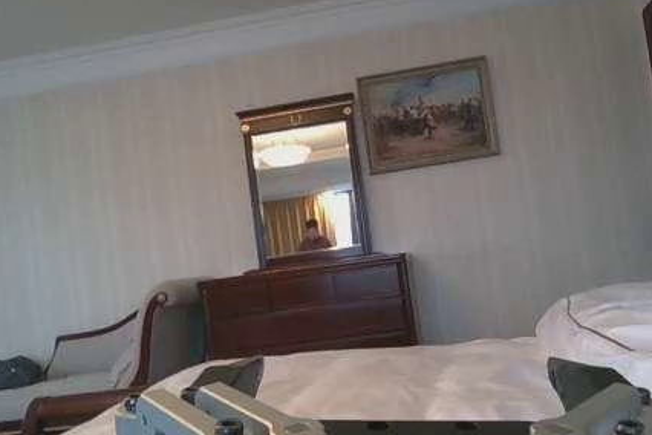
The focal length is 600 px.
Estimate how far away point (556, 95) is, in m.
3.44
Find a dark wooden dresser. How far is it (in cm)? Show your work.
Pixel: (306, 302)
Opposite edges: (204, 314), (410, 299)
Size in pixels = sqrt((410 - 204)**2 + (314 - 299)**2) = 207 px
Actual size ~ 108.6 cm
Distance = focal length * actual size / size in pixels = 600 * 108.6 / 207 = 314.8 cm
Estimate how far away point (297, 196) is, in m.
3.56
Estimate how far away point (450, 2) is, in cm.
352.1
